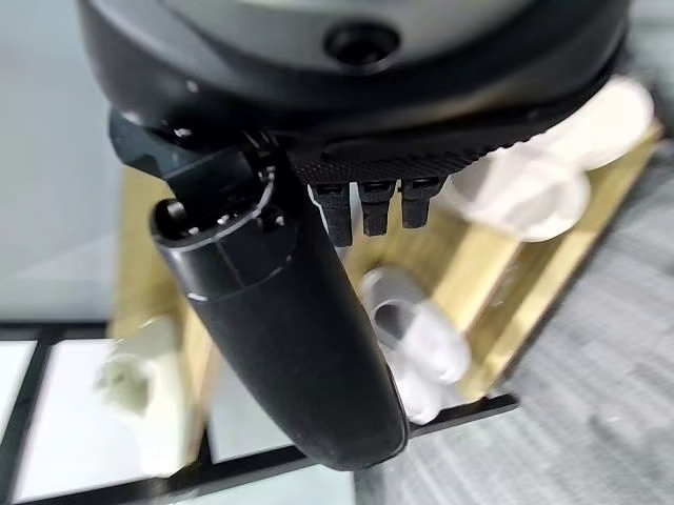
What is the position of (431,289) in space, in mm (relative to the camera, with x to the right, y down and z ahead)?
(157, 46, 515)

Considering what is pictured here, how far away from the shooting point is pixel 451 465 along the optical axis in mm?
787

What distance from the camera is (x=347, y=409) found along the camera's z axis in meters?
0.073

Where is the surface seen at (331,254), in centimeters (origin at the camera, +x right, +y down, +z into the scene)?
(-0.1, -0.1, 6.6)

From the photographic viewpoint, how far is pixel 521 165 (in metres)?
0.373

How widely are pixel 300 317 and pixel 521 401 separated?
2.558 feet

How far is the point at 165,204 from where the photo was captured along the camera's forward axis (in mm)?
63

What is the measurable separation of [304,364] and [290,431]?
0.025 meters

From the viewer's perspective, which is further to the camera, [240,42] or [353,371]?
[353,371]

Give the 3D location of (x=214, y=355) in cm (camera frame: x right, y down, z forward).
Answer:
(-11.2, 8.7, 29.7)

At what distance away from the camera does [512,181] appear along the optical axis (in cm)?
37.8

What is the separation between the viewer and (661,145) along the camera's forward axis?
19.90 inches

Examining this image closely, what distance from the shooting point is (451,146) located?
60 mm

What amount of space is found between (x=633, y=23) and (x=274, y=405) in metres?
0.828

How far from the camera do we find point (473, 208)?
416mm

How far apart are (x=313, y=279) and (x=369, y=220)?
0.097 metres

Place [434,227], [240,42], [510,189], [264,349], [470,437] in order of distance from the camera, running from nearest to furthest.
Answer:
[240,42] < [264,349] < [510,189] < [434,227] < [470,437]

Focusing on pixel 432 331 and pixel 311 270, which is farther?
pixel 432 331

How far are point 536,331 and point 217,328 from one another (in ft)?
2.463

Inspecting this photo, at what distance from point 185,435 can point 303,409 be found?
294mm

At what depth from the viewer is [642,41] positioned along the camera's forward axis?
52.0cm

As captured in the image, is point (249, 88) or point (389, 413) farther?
point (389, 413)

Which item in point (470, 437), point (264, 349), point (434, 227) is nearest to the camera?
point (264, 349)
